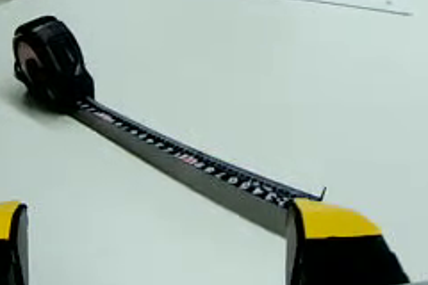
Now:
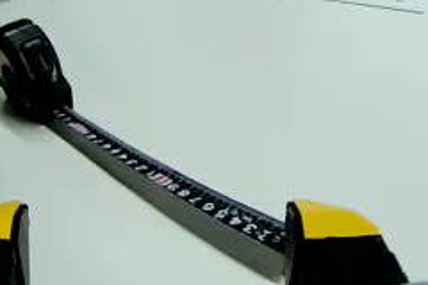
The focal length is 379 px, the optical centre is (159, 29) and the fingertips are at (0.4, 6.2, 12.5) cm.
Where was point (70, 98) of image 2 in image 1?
[92, 90]
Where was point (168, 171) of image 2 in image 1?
[193, 152]
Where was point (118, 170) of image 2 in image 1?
[146, 152]
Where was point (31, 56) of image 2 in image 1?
[58, 50]
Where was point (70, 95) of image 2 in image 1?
[92, 87]
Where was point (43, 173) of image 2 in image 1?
[72, 158]
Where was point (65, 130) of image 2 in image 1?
[90, 119]
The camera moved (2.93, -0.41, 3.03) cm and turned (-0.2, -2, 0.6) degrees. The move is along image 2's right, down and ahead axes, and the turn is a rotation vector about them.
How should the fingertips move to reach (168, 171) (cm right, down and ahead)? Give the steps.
In image 1: (193, 152)
Lens distortion: small
Without the rotation = (193, 152) rotated by (0.2, 2, -0.6) degrees = (208, 151)
Parallax in x = 208 - 168 = 40 px
Pixels from centre = 208 - 159 = 49 px
Depth = (focal length × move right - pixels from centre × move ahead) / parallax = (379 × 2.93 - 49 × 3.03) / 40 = (1110.47 - 148.47) / 40 = 962 / 40 = 24.1 cm
Right of the camera ≈ 0.6 cm
Down from the camera ≈ 9.6 cm
From the fingertips = (right, down, depth) - fingertips = (0.6, 9.6, 24.1) - (0.4, 6.2, 12.5) = (0.2, 3.4, 11.6) cm
If I closed now, would that point be between the fingertips? no
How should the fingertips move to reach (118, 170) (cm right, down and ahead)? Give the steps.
In image 1: (146, 152)
Lens distortion: small
Without the rotation = (146, 152) rotated by (0.2, 2, -0.6) degrees = (161, 151)
Parallax in x = 161 - 118 = 43 px
Pixels from centre = 161 - 159 = 2 px
Depth = (focal length × move right - pixels from centre × move ahead) / parallax = (379 × 2.93 - 2 × 3.03) / 43 = (1110.47 - 6.06) / 43 = 1104.41 / 43 = 25.7 cm
Right of the camera ≈ -2.9 cm
Down from the camera ≈ 10.1 cm
From the fingertips = (right, down, depth) - fingertips = (-2.9, 10.1, 25.7) - (0.4, 6.2, 12.5) = (-3.3, 3.9, 13.2) cm
If I closed now, would that point be between the fingertips? no
